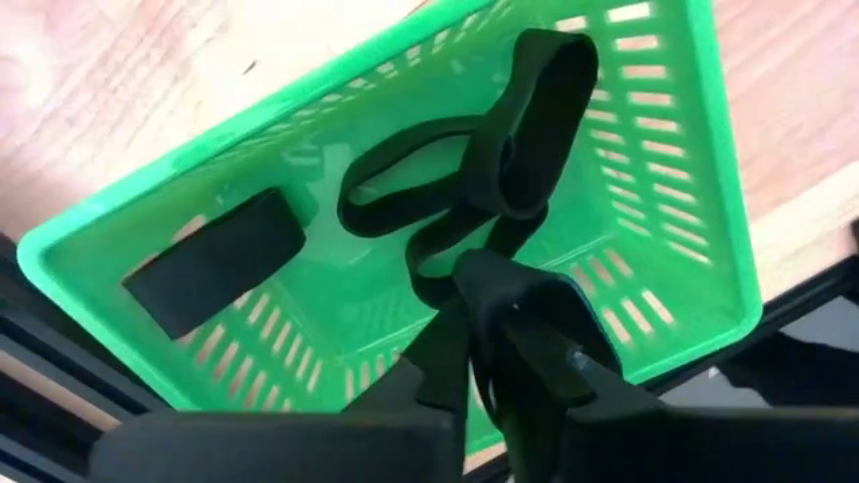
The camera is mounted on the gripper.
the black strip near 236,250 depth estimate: 12.5cm
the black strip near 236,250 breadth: 2.1cm
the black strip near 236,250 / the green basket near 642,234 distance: 12.9cm
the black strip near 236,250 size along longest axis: 4.9cm
